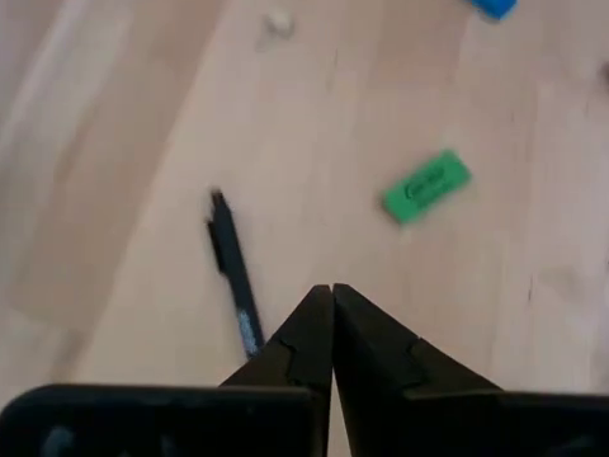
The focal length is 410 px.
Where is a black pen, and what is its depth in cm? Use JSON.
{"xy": [232, 272], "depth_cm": 20.5}
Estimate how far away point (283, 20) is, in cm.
24.3
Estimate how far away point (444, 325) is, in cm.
20.4
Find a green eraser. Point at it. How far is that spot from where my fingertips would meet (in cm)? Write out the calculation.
Where the fingertips would meet: pixel (318, 304), depth: about 11.0 cm
Green eraser: pixel (426, 187), depth: about 21.8 cm
Ahead = object depth - fingertip depth = 21.8 - 11.0 = 10.8 cm
Right of the fingertips: about 6.8 cm
Down from the fingertips: about -4.3 cm
Straight-line distance = sqrt(ahead^2 + right^2 + down^2) = sqrt(10.8^2 + 6.8^2 + (-4.3)^2) = 13.5 cm
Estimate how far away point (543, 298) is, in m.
0.208
